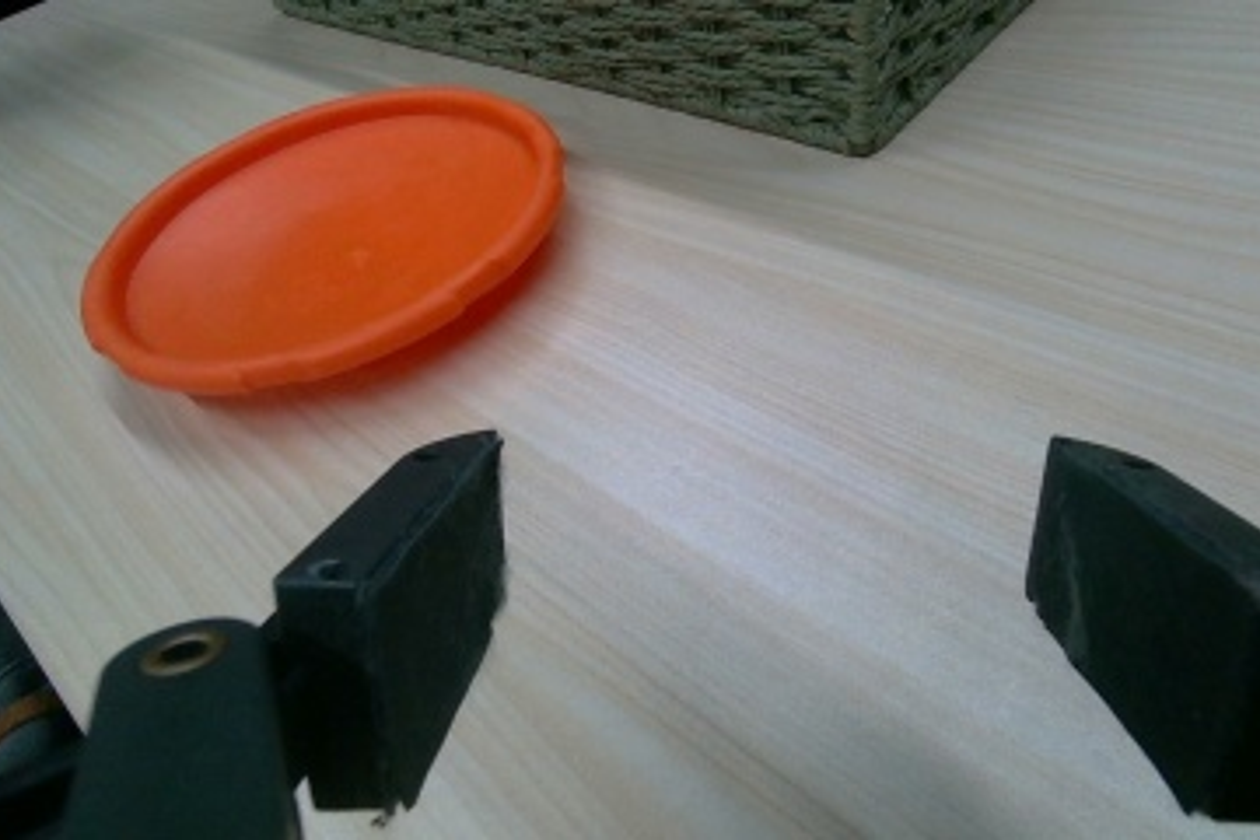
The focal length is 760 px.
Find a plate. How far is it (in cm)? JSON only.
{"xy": [330, 239], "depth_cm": 25.5}
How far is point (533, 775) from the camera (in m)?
0.139
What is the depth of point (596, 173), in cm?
26.5
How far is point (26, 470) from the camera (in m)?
0.215
